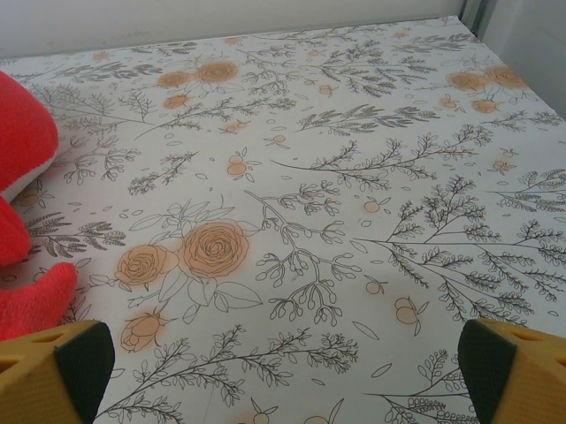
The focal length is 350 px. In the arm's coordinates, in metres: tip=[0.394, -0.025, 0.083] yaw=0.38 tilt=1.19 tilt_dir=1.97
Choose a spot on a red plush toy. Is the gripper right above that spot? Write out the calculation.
Red plush toy: pixel (32, 308)
Spot straight below the gripper: (296, 403)
Offset right in the picture ≈ -0.116 m
Offset up in the picture ≈ 0.034 m
Picture right, in the arm's axes = (cos(yaw), sin(yaw)) = (cos(0.38), sin(0.38)) = (0.929, 0.371)
Picture up, in the arm's axes = (-sin(yaw), cos(yaw)) = (-0.371, 0.929)
Move = offset right · picture right + offset up · picture up = -0.116 · (0.929, 0.371) + 0.034 · (-0.371, 0.929) = (-0.120, -0.011) m
Goal = tip + move = (0.394, -0.025) + (-0.120, -0.011) = (0.274, -0.036) m
Length of the move = √((-0.120)² + (-0.011)²) = 0.121 m
Lined up (within 0.02 m)? 0.121 ≥ 0.02, so no
